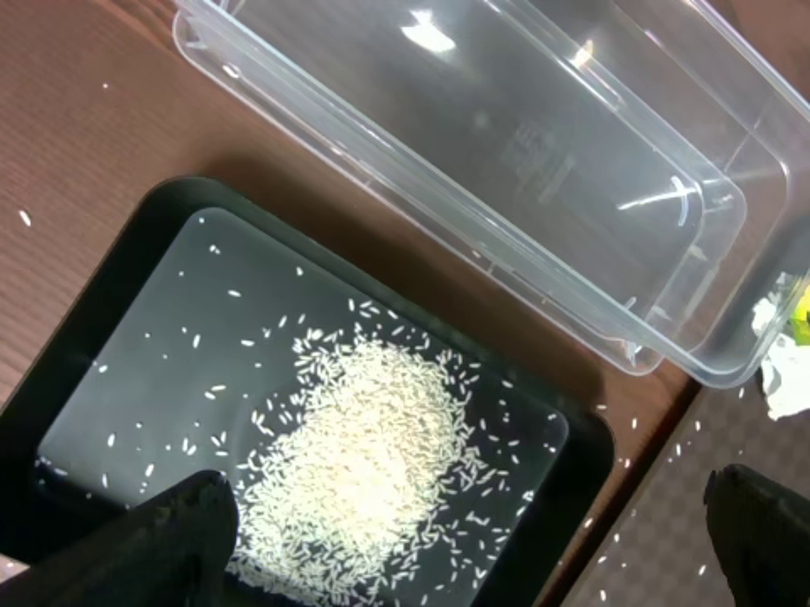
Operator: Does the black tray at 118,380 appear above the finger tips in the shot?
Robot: Yes
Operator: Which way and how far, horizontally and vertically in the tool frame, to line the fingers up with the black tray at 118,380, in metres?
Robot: Left by 0.173 m, down by 0.082 m
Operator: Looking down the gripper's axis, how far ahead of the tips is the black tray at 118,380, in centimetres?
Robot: Approx. 15.6 cm
